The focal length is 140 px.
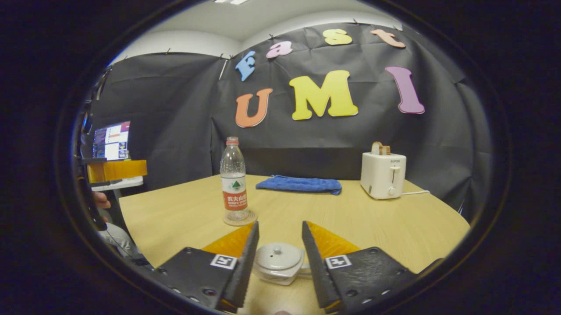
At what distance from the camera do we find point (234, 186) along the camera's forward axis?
28.8cm

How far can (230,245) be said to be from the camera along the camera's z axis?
83 millimetres

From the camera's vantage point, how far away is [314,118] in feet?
2.219

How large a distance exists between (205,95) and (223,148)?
62.6cm

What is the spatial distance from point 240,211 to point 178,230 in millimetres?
175

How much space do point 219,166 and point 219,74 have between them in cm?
109.8

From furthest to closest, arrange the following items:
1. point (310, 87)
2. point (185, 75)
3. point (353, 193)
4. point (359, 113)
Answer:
point (185, 75) > point (310, 87) > point (359, 113) > point (353, 193)

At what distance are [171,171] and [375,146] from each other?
1.303m

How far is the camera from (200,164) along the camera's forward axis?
1.025m

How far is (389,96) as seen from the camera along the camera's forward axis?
0.431 m

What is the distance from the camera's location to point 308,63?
66.1 cm

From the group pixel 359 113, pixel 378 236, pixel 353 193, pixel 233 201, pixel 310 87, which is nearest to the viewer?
pixel 378 236

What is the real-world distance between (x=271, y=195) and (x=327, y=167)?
0.332 metres

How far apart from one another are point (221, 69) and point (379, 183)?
170.7 cm

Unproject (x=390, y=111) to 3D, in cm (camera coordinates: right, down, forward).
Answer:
(49.5, -25.7, 45.0)

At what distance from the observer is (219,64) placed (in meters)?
1.057

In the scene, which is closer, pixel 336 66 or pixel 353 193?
pixel 353 193

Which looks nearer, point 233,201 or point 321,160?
point 233,201

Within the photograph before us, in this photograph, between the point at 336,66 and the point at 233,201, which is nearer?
the point at 233,201

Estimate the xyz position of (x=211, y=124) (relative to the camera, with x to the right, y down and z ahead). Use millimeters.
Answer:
(-623, -375, 1074)

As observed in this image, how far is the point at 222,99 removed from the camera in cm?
100.8

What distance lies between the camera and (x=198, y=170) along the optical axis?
1.013 metres

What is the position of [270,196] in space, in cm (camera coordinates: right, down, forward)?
(-4.3, 14.6, 49.0)
